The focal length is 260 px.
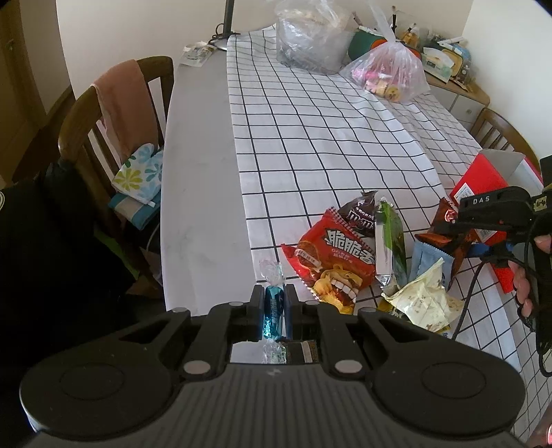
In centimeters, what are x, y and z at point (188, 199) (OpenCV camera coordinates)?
(-10.4, -3.8, 30.4)

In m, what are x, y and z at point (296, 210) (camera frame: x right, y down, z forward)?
(0.029, -0.023, 0.311)

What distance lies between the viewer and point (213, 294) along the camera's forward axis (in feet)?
0.79

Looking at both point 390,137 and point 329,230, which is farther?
point 390,137

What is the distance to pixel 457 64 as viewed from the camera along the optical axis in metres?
0.80

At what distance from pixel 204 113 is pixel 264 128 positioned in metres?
0.12

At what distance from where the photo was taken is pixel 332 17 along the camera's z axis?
1.589ft

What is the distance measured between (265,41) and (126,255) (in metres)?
0.82

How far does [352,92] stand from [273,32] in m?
0.43

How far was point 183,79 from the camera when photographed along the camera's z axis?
0.50 metres

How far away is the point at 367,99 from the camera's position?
0.52m

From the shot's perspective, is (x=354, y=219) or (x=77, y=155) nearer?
(x=354, y=219)

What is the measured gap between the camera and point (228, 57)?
0.56 meters

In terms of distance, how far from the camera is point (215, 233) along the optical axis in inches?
11.06

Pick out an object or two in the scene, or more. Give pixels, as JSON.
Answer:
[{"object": "blue wrapped candy", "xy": [273, 308]}]

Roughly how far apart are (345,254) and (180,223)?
18.3 centimetres

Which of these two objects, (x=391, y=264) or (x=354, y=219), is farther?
(x=354, y=219)

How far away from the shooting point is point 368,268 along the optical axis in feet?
0.80
